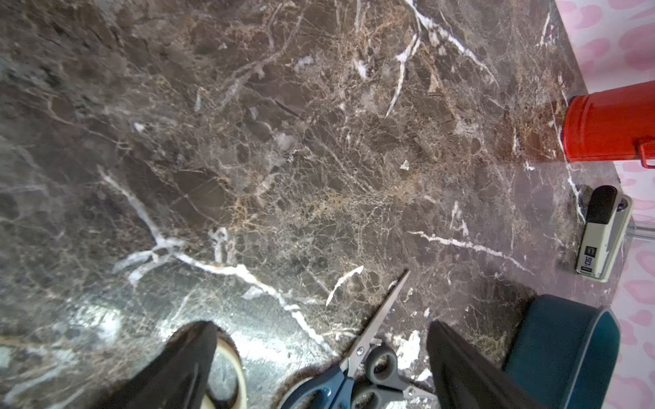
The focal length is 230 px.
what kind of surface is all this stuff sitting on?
Dark brown marble-look surface with white veins
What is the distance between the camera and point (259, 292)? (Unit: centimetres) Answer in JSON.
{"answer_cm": 15.5}
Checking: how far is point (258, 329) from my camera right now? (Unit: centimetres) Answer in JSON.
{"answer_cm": 15.8}
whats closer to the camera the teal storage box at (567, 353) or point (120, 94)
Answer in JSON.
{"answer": "point (120, 94)"}
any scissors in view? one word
Yes
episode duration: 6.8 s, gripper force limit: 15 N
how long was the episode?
The episode lasted 6.8 s.
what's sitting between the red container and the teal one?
A stapler
